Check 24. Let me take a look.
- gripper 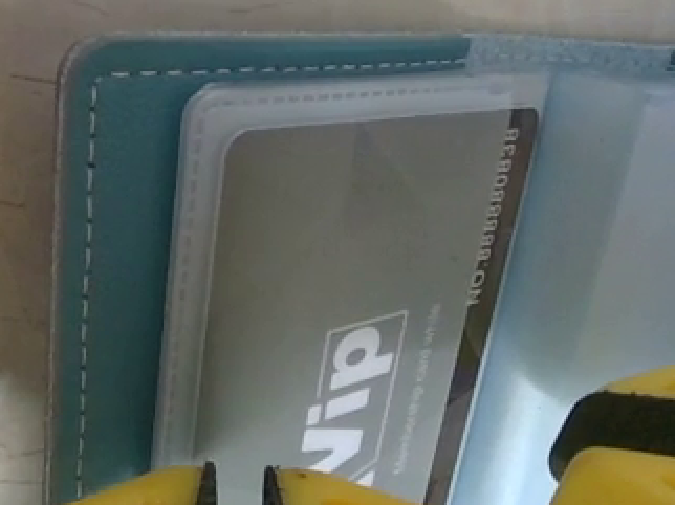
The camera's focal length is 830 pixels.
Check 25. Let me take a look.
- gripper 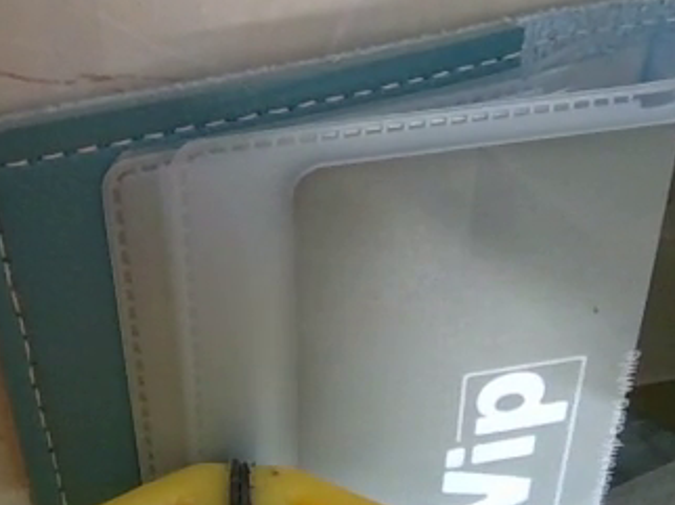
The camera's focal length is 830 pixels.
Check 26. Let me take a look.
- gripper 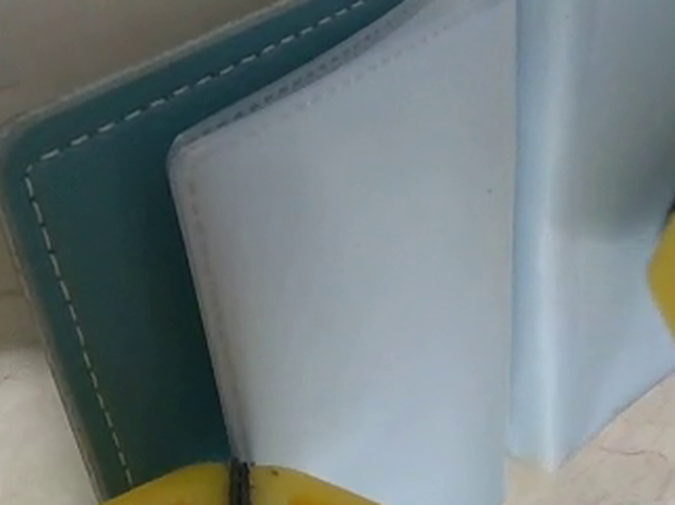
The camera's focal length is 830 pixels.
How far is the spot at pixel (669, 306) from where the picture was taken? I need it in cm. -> 13.5 cm
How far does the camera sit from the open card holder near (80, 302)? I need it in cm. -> 8.1 cm
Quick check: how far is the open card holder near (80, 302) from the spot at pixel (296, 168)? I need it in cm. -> 2.7 cm
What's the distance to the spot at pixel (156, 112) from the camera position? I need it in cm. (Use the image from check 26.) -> 7.9 cm
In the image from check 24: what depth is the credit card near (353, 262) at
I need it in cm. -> 10.4 cm
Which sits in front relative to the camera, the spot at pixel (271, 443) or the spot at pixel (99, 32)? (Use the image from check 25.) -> the spot at pixel (99, 32)
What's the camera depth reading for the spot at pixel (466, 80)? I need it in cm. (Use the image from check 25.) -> 8.4 cm
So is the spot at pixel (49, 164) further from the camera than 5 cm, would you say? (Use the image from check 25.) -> yes
